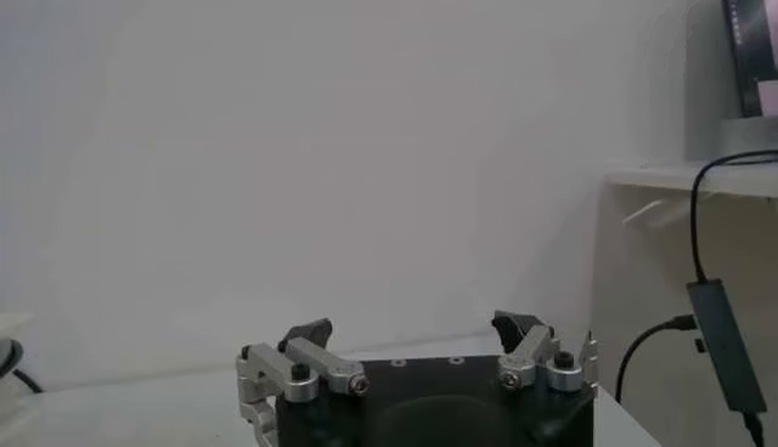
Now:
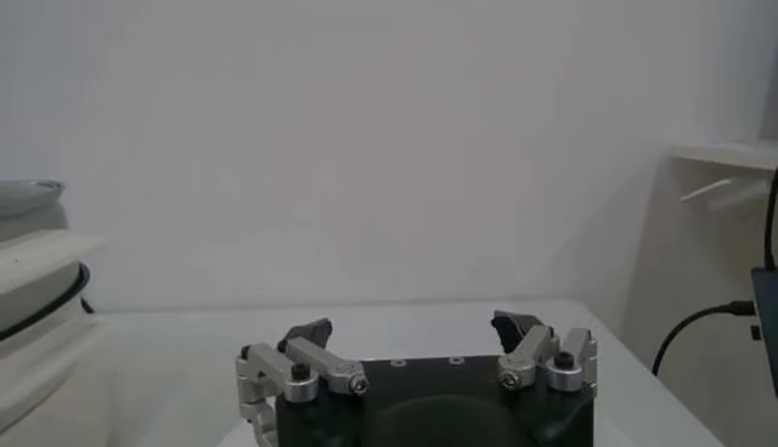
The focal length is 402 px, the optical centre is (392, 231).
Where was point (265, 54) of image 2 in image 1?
[213, 115]
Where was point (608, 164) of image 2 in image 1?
[553, 194]
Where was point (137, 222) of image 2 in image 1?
[90, 290]
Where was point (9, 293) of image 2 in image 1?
out of view
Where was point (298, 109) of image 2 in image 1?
[249, 165]
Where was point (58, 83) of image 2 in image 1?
[3, 156]
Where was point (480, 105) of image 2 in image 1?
[425, 148]
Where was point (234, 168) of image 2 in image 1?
[188, 227]
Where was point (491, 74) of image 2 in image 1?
[432, 119]
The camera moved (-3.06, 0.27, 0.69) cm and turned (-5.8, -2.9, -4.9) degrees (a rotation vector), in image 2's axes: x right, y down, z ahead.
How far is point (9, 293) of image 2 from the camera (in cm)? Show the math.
Same point in image 1: out of view, so can't triangulate
Estimated depth ≈ 23.9 cm
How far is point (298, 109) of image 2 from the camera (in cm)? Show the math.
Same point in image 1: (249, 165)
Lens distortion: small
Corrected for the turn = (249, 165) rotated by (5.8, 2.9, 4.9) degrees = (276, 113)
Shift in x = 276 - 298 = -22 px
Pixels from centre = 276 - 392 = -116 px
Depth = (focal length × move right - pixels from centre × move ahead) / shift = (402 × (-3.06) - (-116) × 0.69) / (-22) = (-1230.12 - (-80.04)) / (-22) = -1150.08 / (-22) = 52.3 cm
